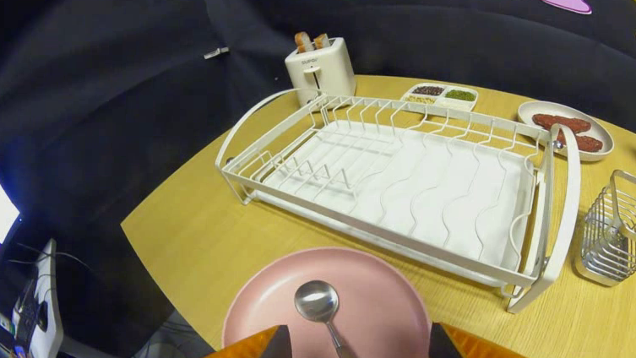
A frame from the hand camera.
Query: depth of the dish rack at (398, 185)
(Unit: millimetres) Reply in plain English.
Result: That's 343 millimetres.
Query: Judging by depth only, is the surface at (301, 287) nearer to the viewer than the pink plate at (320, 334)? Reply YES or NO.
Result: NO
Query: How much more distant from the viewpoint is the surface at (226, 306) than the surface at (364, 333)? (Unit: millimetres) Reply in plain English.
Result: 72 millimetres, approximately.
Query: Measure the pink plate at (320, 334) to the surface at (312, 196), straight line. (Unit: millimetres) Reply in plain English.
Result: ~210 millimetres
